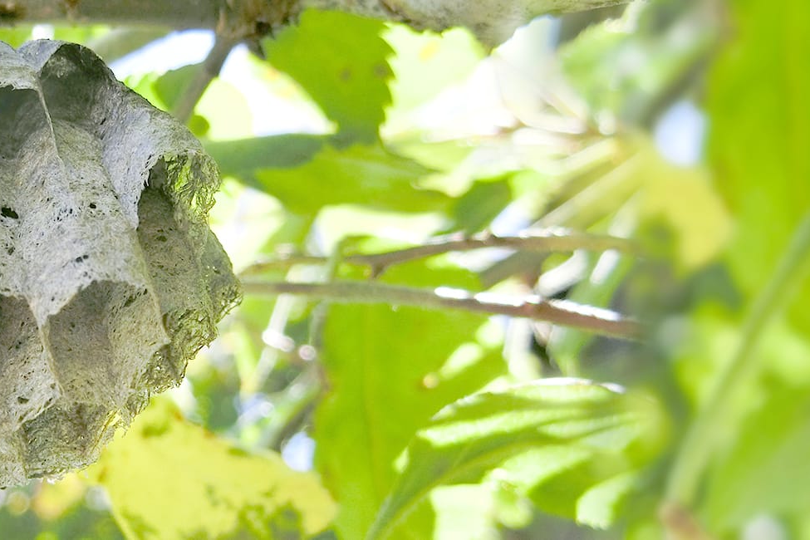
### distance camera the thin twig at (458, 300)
Approx. 4.2 inches.

